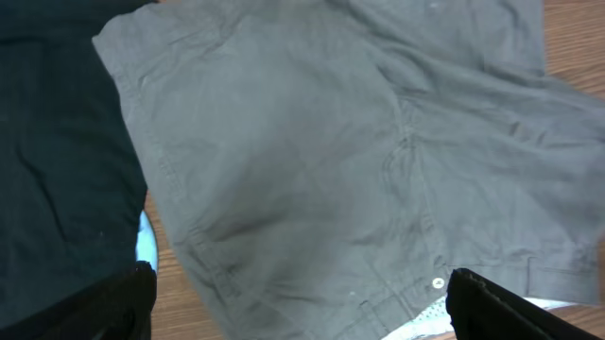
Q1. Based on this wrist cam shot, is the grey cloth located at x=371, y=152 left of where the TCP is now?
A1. Nope.

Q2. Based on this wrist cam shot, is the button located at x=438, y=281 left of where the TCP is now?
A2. Nope.

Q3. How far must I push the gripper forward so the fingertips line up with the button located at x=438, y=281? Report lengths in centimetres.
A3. ~21.7 cm.

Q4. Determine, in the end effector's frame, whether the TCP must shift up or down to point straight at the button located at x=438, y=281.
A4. Down.

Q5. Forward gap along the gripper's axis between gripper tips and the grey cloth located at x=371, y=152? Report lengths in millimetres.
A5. ~290 mm.

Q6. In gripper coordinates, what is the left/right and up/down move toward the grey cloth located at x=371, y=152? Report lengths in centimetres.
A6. Right: 8.5 cm, then down: 7.8 cm.

